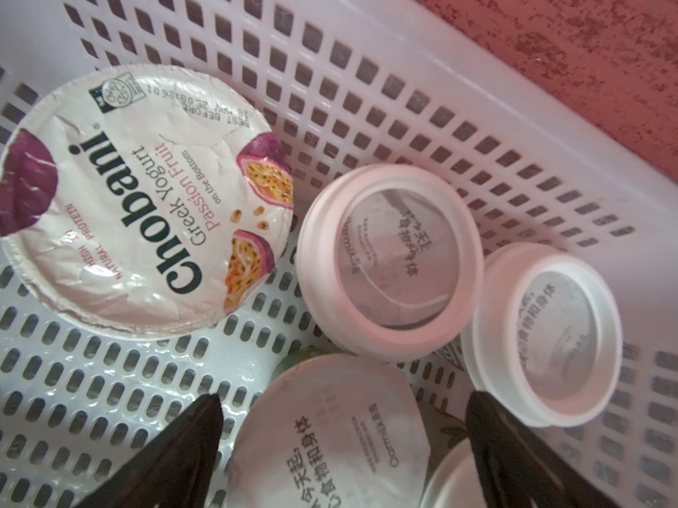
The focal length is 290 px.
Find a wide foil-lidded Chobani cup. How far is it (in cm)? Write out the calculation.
Location: (145, 202)
Edges: (144, 64), (144, 339)
Apparent size = 339 - 64 = 275 px
Actual size ≈ 9.4 cm
Distance from the camera = focal length × actual size / apparent size = 290 × 9.4 / 275 = 9.9 cm
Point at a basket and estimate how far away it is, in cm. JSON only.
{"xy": [369, 85], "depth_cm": 10.4}
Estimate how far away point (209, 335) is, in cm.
15.6
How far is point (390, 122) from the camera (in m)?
0.114
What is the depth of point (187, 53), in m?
0.117
